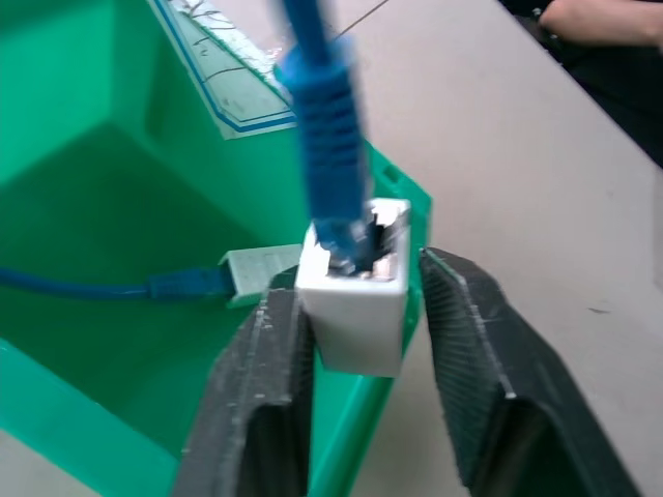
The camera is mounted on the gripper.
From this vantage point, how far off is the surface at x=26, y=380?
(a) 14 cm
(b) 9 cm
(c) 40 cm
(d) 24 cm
b
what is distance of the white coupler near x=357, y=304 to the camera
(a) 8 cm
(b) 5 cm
a
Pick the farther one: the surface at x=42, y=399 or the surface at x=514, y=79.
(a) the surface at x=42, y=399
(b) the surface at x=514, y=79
b
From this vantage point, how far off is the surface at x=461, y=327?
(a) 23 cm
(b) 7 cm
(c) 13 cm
b
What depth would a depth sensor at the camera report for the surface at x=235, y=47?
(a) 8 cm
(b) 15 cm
b
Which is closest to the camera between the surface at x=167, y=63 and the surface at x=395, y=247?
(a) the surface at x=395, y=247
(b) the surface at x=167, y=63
a
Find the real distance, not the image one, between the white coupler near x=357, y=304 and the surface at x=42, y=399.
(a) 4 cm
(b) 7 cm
b
